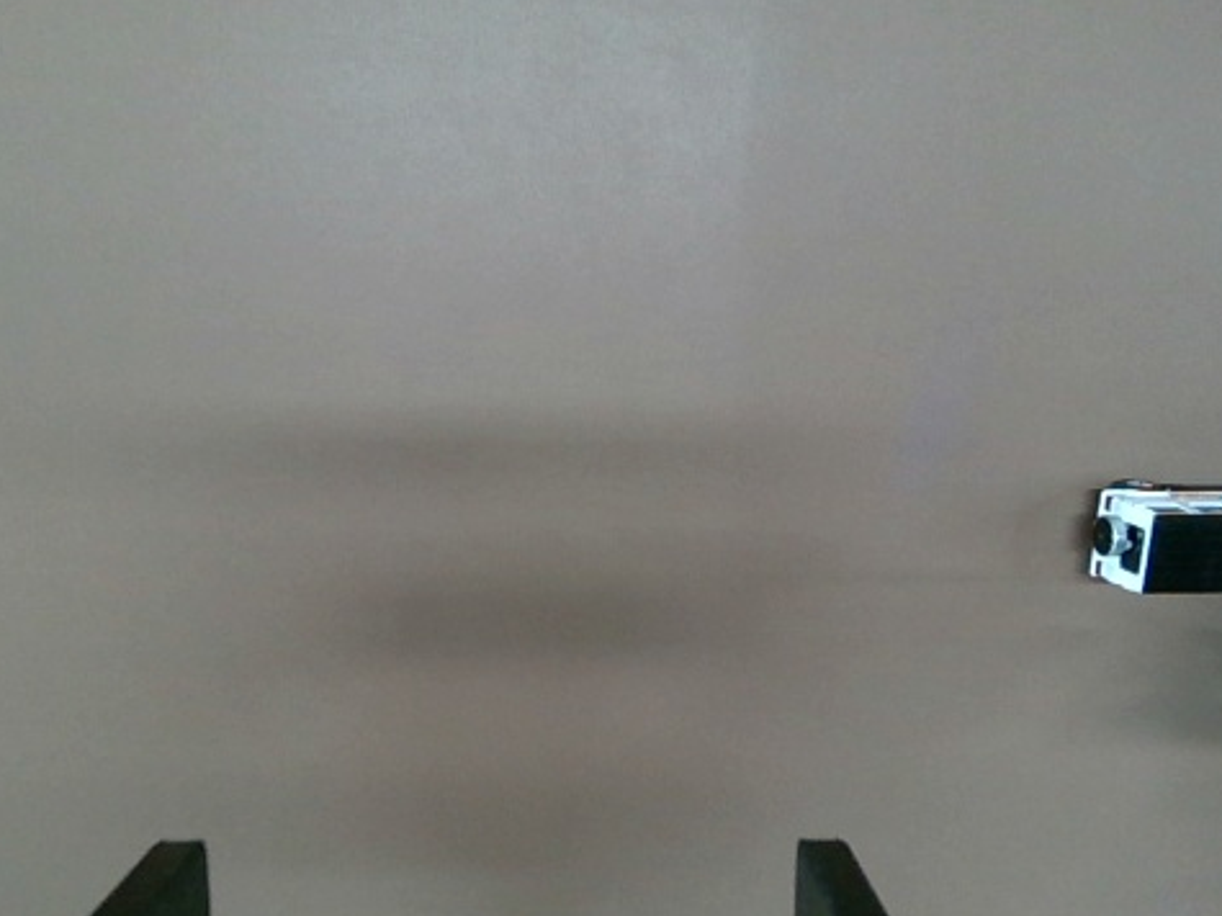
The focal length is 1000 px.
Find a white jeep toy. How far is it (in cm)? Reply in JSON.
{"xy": [1164, 539], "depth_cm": 49.7}
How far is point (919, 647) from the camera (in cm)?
55.5
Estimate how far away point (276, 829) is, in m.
0.569
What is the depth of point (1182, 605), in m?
0.555
